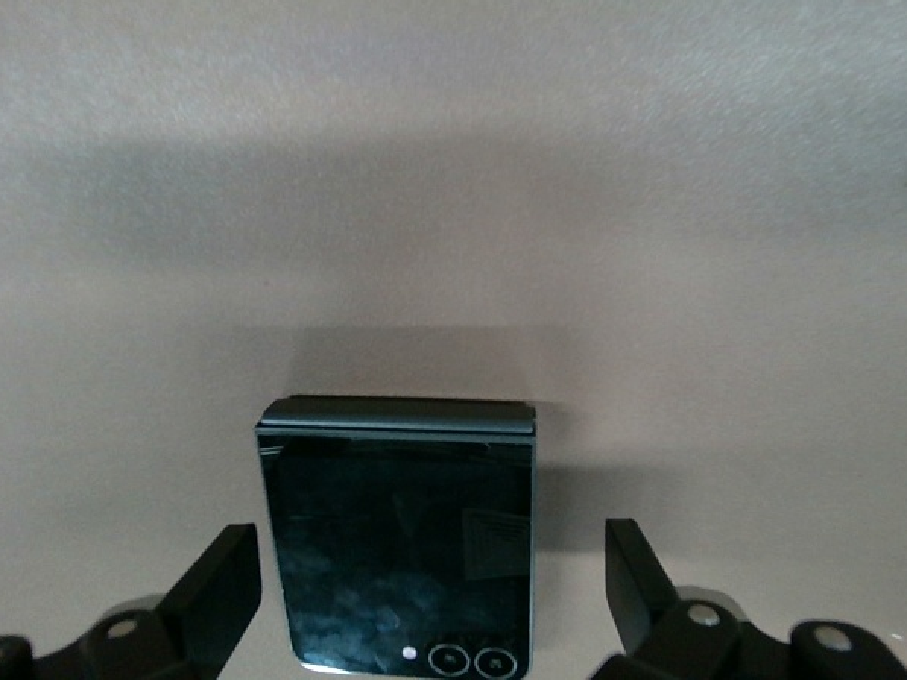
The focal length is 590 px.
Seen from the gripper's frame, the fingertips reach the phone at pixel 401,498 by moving 0.7 cm to the left, 1.6 cm up and 1.4 cm back.
